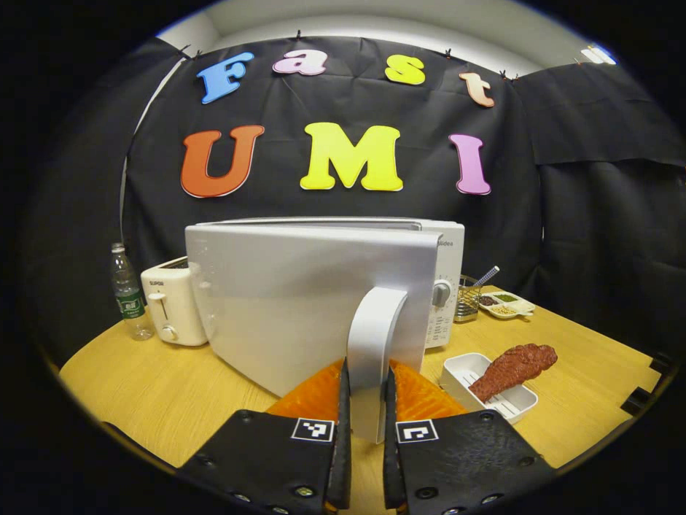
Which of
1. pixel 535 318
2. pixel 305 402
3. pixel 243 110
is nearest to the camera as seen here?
pixel 305 402

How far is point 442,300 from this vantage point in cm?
31.5

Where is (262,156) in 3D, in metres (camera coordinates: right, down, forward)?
(-0.273, -0.368, 0.663)

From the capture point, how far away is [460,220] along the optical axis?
73.7 cm

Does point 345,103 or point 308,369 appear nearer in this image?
point 308,369

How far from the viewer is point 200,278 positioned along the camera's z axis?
242 millimetres

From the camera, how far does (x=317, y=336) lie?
5.76 inches

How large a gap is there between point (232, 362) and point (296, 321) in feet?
0.65

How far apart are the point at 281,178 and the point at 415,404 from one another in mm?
738

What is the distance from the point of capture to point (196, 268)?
0.807ft

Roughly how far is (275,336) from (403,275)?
4.76 inches

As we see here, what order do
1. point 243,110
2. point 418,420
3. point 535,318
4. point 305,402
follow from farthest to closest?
point 243,110 > point 535,318 > point 305,402 > point 418,420

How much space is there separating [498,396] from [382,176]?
0.73 m

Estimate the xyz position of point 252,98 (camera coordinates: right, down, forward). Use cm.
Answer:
(-35.6, -64.8, 61.3)

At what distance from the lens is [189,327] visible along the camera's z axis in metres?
0.33

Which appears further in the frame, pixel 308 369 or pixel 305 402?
pixel 308 369

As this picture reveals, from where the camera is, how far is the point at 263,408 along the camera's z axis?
0.22 metres

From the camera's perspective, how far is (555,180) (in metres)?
0.64

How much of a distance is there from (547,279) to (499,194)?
0.49 meters

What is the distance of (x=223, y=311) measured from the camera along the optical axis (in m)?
0.22

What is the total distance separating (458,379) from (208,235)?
0.33 metres

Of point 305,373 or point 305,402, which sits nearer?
point 305,402

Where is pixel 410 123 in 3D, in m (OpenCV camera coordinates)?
(0.234, -0.569, 0.708)
